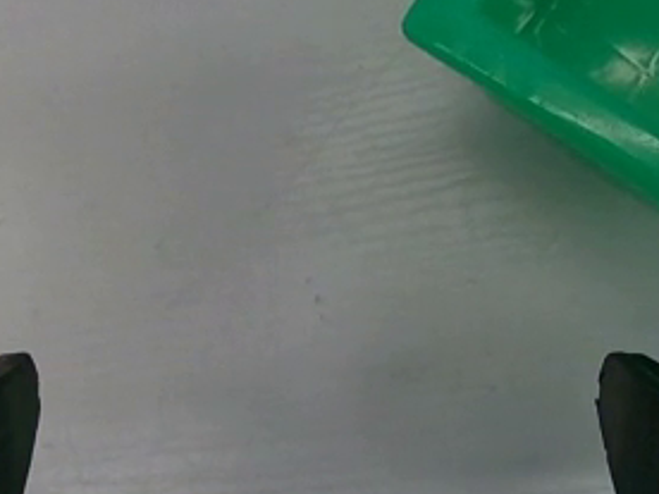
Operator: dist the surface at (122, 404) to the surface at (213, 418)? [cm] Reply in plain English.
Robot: From the surface at (122, 404) to the surface at (213, 418) it is 2.5 centimeters.
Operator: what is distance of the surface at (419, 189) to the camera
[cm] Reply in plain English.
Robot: The surface at (419, 189) appears at a camera distance of 23.4 centimeters.
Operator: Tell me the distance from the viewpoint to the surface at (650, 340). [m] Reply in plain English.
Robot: In camera coordinates, the surface at (650, 340) has a depth of 0.223 meters.
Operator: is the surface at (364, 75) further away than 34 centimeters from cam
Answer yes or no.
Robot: No
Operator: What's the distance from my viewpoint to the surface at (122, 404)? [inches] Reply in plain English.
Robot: The z-distance from the camera to the surface at (122, 404) is 9.7 inches.
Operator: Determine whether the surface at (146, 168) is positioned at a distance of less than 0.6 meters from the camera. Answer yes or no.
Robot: Yes
